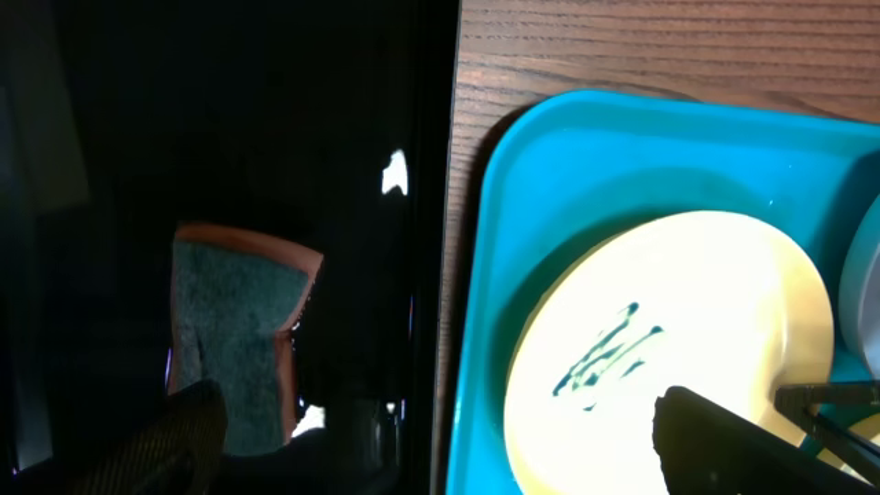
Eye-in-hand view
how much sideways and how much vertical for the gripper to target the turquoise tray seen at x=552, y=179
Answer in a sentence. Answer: It needs 5.3 cm right and 0.8 cm up.
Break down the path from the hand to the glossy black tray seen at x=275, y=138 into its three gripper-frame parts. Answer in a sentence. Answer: Travel 6.9 cm left, 3.2 cm up and 11.7 cm forward.
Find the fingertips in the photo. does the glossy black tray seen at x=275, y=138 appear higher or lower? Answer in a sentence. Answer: The glossy black tray seen at x=275, y=138 is higher in the photo.
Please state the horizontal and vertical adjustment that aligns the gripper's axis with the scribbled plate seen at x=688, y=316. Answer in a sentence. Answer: To line the gripper up with the scribbled plate seen at x=688, y=316 in its own frame, it should move 13.3 cm right and 6.5 cm down.
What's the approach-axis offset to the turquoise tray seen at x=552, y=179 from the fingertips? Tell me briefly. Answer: 13.5 cm forward.
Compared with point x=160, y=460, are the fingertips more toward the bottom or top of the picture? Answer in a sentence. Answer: The fingertips are nearer the top of the picture than point x=160, y=460.
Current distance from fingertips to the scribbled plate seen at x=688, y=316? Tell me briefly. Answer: Around 19.5 cm, I'd say.
